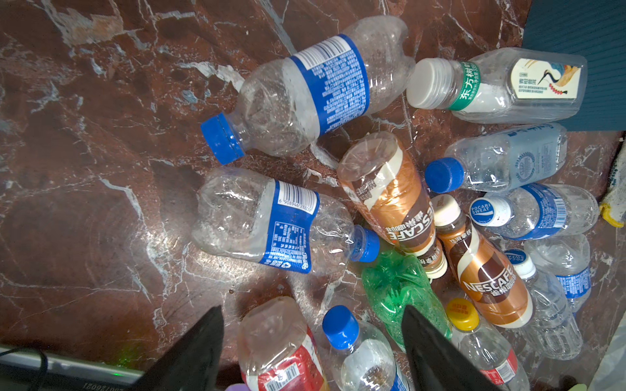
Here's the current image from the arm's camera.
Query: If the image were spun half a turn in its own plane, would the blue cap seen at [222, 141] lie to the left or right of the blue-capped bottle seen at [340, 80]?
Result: right
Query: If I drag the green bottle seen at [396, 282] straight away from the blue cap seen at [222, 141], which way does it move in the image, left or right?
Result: right
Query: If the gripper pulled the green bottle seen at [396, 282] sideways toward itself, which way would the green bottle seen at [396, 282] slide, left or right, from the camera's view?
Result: left
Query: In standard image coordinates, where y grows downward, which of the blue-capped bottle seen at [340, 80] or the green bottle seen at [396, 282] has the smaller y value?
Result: the blue-capped bottle
